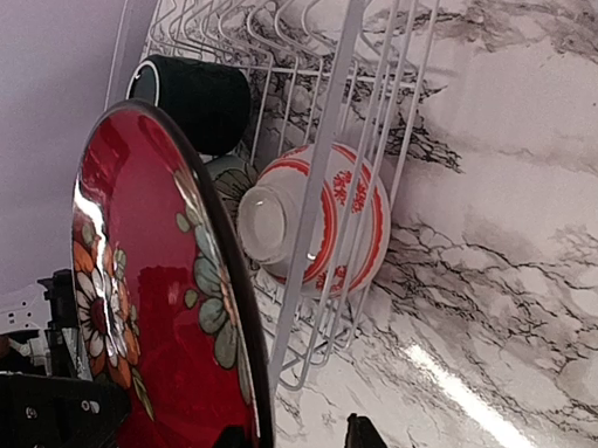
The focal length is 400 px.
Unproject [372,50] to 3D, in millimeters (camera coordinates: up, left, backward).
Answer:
(131, -56, -284)

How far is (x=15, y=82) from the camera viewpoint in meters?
0.512

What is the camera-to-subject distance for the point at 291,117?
34.7 centimetres

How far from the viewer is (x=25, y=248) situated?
2.170 feet

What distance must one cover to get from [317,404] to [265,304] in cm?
10.6

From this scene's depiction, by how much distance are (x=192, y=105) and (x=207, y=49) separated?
178mm

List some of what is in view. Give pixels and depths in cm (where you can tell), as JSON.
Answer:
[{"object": "pink-white floral bowl", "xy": [325, 222]}, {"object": "plate", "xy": [157, 333], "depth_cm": 13.9}, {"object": "rack", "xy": [331, 100], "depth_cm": 17.3}]

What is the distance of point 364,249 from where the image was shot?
0.800 feet

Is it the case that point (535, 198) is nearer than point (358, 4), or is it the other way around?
point (358, 4)

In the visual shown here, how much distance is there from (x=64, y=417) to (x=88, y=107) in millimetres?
586

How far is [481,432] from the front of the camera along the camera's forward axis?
0.750 ft

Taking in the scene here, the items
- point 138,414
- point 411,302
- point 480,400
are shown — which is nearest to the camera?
point 138,414

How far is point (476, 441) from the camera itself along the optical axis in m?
0.231

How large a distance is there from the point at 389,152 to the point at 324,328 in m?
0.151

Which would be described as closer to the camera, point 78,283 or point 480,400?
point 78,283

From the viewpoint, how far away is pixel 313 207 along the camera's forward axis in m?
0.185

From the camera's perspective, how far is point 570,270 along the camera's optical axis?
19.4cm

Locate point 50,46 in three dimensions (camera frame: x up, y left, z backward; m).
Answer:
(0.291, 0.397, -0.522)
